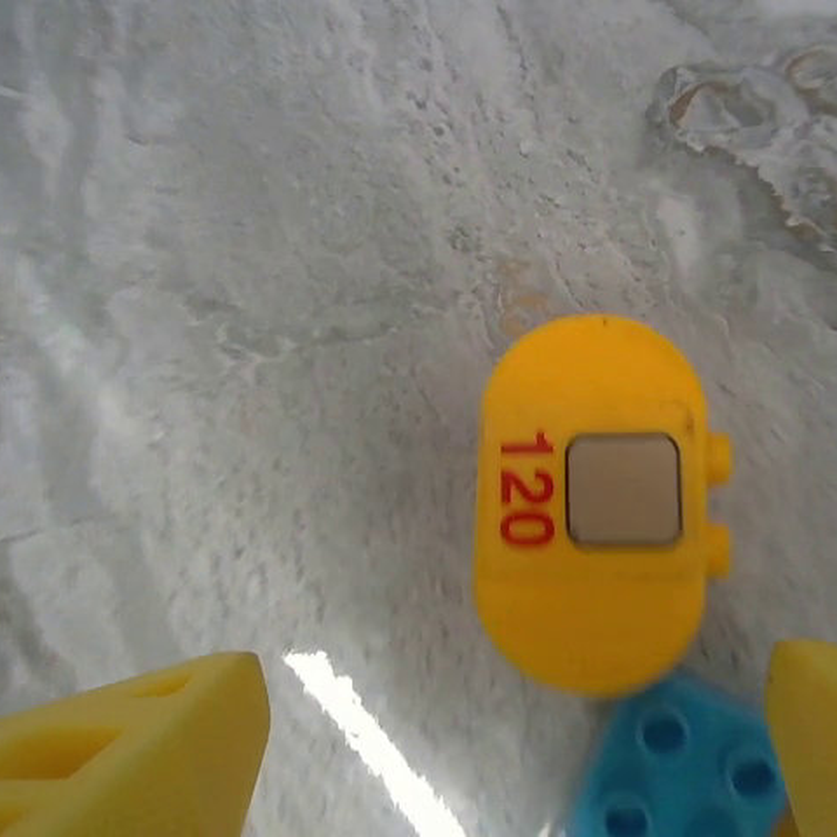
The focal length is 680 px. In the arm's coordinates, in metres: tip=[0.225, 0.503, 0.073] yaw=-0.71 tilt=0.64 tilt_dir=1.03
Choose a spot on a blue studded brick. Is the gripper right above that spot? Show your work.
Blue studded brick: pixel (672, 778)
Where the gripper would land: (528, 656)
Error right in the picture ≈ 0.023 m
Error up in the picture ≈ -0.022 m
Picture right, in the arm's axes = (cos(yaw), sin(yaw)) = (cos(-0.71), sin(-0.71)) = (0.758, -0.652)
Picture up, in the arm's axes = (-sin(yaw), cos(yaw)) = (0.652, 0.758)
Move = error right · picture right + error up · picture up = 0.023 · (0.758, -0.652) + (-0.022) · (0.652, 0.758) = (0.003, -0.032) m
Goal = tip + move = (0.225, 0.503) + (0.003, -0.032) = (0.228, 0.471) m
Length of the move = √(0.003² + (-0.032)²) = 0.032 m
Lined up (within 0.02 m)? 0.032 ≥ 0.02, so no
